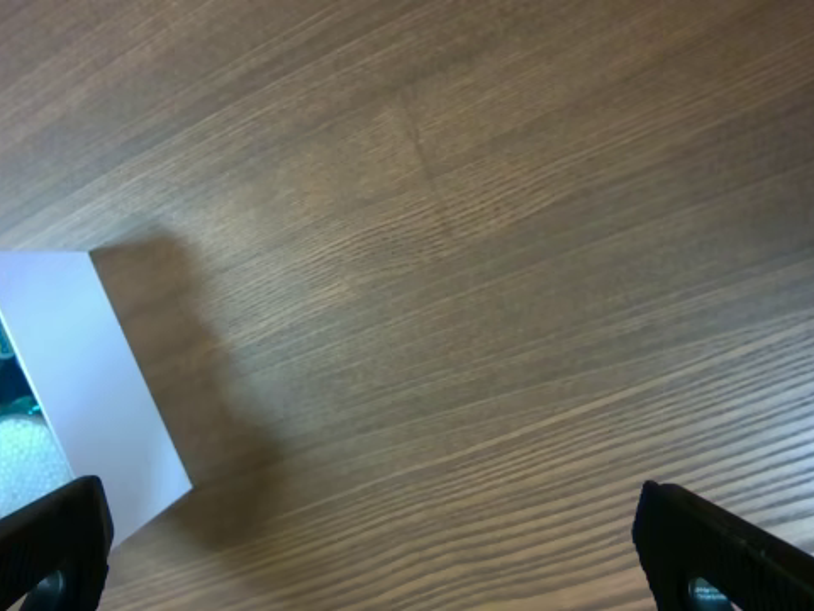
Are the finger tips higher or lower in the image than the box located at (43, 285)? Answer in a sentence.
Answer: The finger tips are lower in the image.
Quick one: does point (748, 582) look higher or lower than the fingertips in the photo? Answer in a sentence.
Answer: Point (748, 582) is lower in the photo.
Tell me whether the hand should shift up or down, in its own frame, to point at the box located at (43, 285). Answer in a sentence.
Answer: To aim directly at the box located at (43, 285), the end effector must shift, in its own frame, down.
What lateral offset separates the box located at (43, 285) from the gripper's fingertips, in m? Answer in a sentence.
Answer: The lateral shift required before the jaws line up with the box located at (43, 285) is 0.221 meters left.
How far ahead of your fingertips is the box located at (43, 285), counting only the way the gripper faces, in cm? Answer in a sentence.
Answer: Along where the gripper points, the separation between its tips and the box located at (43, 285) is 24.9 centimeters.
